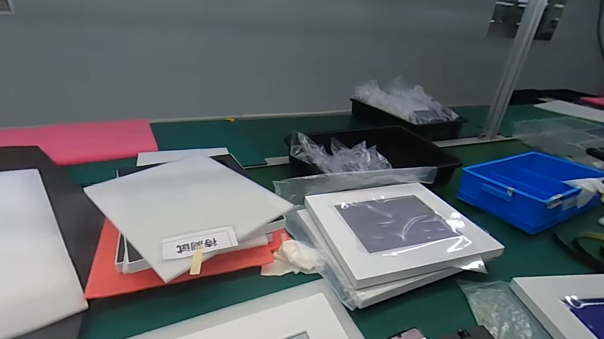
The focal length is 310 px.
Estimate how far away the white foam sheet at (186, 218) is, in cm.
58.3
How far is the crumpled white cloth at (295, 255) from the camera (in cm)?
56.1
